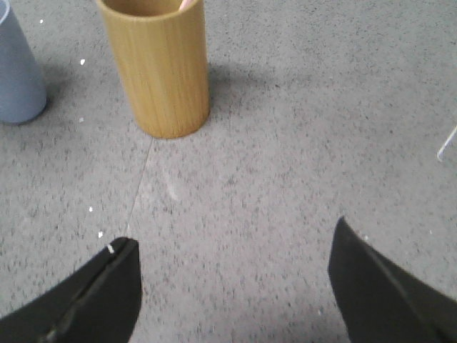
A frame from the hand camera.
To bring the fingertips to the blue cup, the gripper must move 0.198 m to the left, 0.017 m up and 0.242 m forward.
